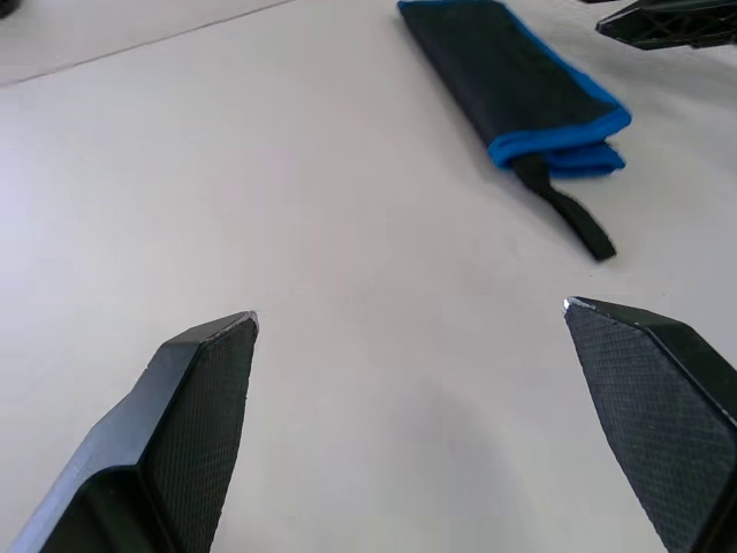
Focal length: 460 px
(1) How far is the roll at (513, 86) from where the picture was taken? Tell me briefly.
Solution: Depth: 9.7 inches.
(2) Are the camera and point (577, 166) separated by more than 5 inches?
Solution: yes
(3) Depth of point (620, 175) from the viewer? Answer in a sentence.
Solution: It's roughly 9.3 inches from the lens.
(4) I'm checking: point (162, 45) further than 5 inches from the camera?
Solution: yes
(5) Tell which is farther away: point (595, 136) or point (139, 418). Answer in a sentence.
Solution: Point (595, 136) lies farther out.
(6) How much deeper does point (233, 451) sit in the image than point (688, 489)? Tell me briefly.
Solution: By about 0.8 inches.
